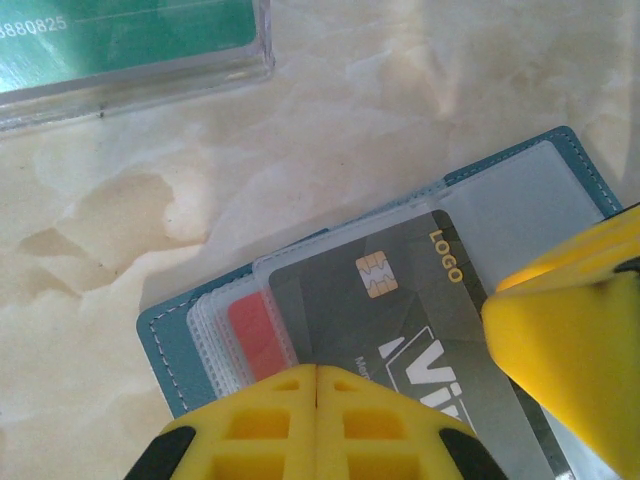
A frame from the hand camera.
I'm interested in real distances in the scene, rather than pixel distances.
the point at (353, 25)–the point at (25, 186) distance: 11.7 centimeters.
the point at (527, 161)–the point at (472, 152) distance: 1.8 centimeters.
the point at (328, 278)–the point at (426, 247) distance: 3.0 centimeters.
